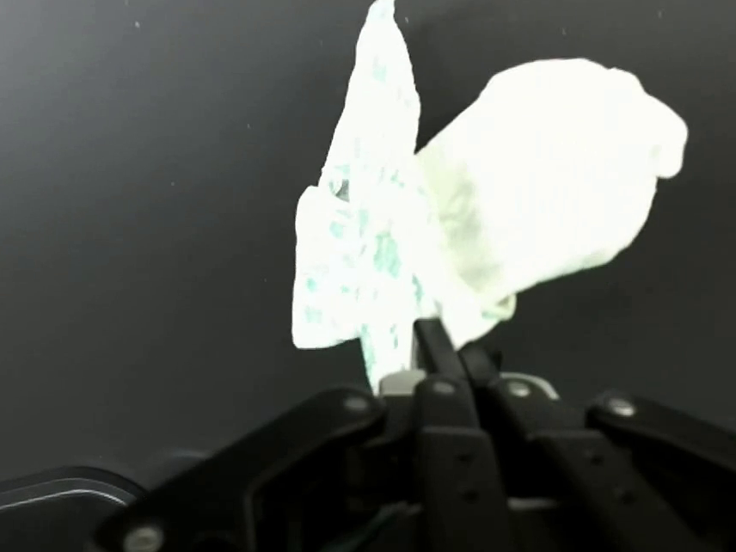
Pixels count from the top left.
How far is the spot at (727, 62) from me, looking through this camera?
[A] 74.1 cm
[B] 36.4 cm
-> B
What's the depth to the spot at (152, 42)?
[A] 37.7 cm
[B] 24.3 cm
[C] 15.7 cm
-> A
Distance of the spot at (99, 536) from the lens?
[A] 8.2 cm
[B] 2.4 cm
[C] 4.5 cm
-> A
